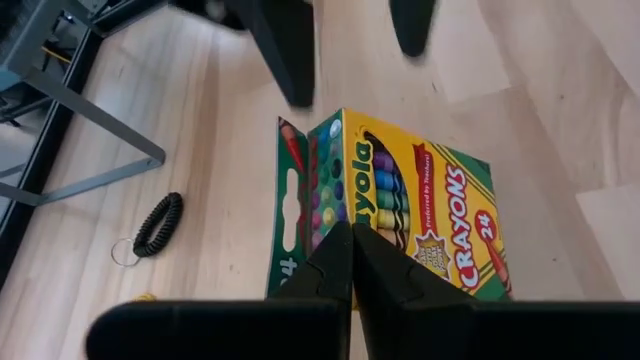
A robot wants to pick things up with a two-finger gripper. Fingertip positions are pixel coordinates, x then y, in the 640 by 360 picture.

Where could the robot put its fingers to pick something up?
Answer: [[138, 271], [185, 184]]

